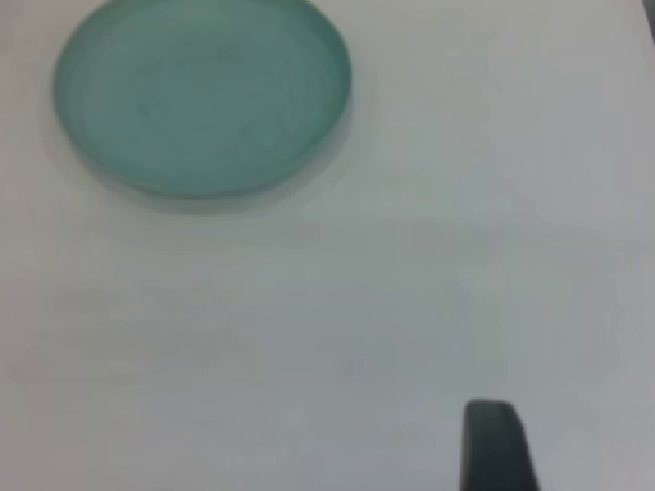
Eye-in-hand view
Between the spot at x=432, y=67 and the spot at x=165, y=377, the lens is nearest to the spot at x=165, y=377.
